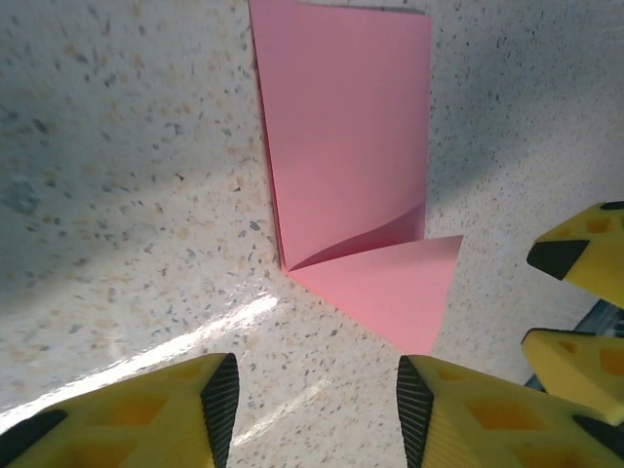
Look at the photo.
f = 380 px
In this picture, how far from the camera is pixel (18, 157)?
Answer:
9.7 centimetres
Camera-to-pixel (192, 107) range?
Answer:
12.3 centimetres
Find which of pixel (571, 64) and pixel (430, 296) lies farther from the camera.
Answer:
Pixel (571, 64)
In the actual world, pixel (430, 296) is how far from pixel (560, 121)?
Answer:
20.4 centimetres
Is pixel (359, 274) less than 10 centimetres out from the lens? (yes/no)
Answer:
No
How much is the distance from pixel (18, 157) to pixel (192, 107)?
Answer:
5.0 centimetres
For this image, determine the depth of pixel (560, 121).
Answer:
31.3 centimetres
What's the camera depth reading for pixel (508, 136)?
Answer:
26.1 centimetres
